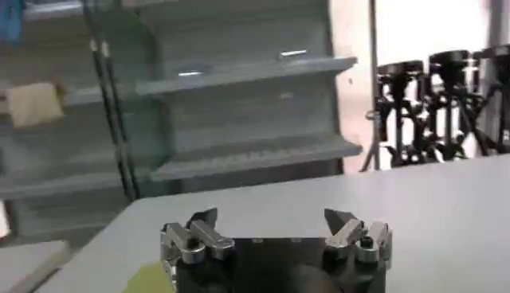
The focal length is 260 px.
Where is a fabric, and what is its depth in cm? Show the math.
Position in the image: (33, 99)
Edge pixels: (9, 110), (59, 98)
Apparent size = sqrt((59 - 9)^2 + (110 - 98)^2) = 51 px
Physical size: about 19.8 cm
Depth = focal length * physical size / apparent size = 260 * 19.8 / 51 = 100.9 cm
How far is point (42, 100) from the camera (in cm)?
103.9
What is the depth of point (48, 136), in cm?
142.8
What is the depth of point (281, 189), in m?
0.59
